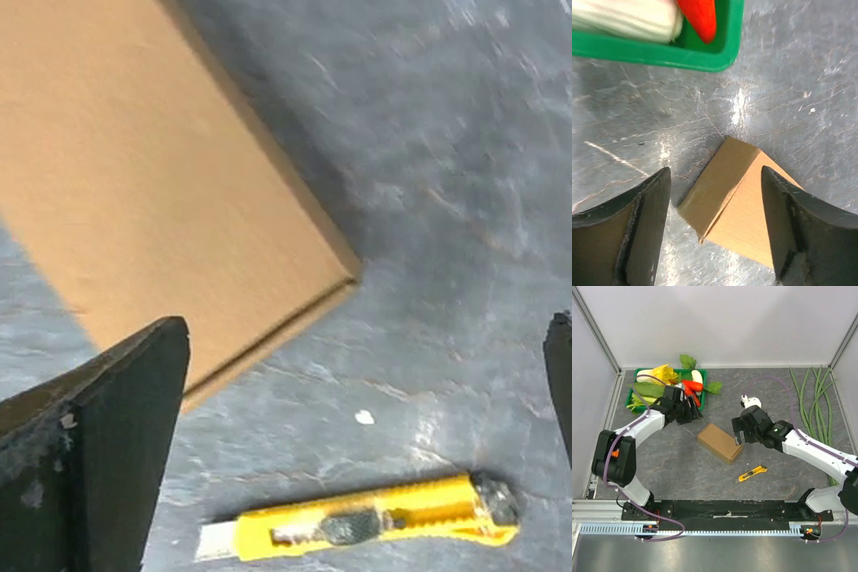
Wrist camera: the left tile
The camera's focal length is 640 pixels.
Measured at the fingertips, my distance to the knife at pixel (358,518) is 0.16 m.
